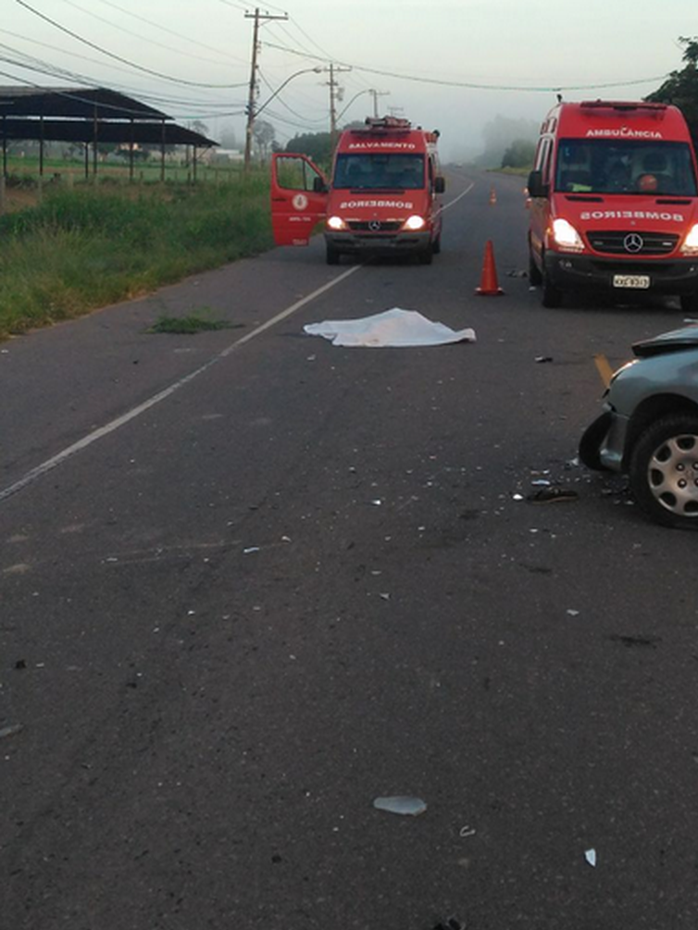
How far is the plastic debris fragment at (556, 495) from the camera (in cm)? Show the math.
Endpoints: (527, 495), (578, 495)
Real size ~ 29.1 cm
Size in the image = 578 - 527 = 51 px
Focal length ~ 1290 px
Distance from the camera = focal length * real size / size in the image = 1290 * 29.1 / 51 = 736.1 cm
